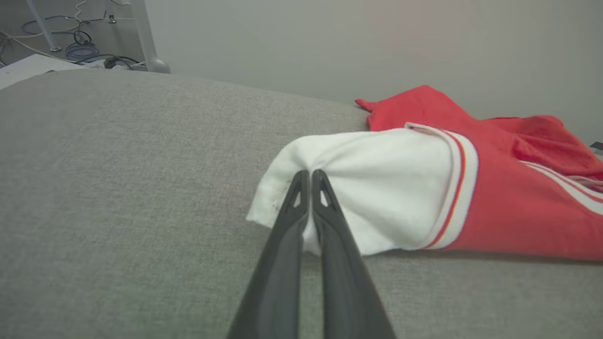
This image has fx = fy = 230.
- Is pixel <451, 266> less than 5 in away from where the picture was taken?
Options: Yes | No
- No
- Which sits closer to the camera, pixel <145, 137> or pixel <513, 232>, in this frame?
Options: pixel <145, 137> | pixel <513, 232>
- pixel <513, 232>
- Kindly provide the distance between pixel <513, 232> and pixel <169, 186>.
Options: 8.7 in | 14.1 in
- 8.7 in
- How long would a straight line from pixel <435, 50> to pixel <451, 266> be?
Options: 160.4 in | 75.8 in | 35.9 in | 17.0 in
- 17.0 in
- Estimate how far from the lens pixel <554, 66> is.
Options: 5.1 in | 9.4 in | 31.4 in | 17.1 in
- 17.1 in
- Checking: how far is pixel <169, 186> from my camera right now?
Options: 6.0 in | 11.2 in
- 6.0 in
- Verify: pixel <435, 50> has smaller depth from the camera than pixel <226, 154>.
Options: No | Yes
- No
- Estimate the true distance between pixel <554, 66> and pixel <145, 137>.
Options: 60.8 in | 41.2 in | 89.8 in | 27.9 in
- 27.9 in
